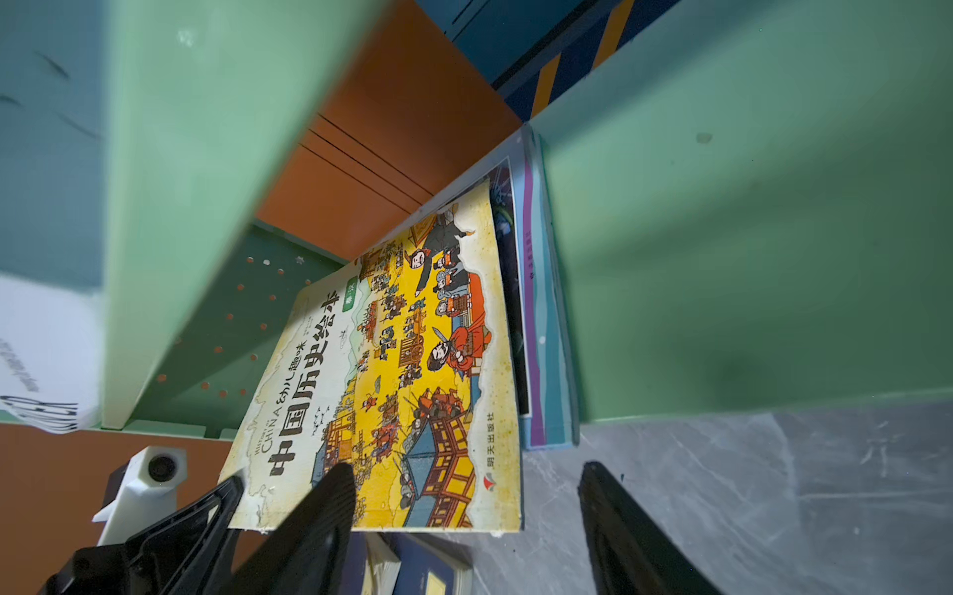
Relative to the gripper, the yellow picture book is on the left.
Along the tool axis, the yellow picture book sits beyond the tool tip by 9.8 cm.
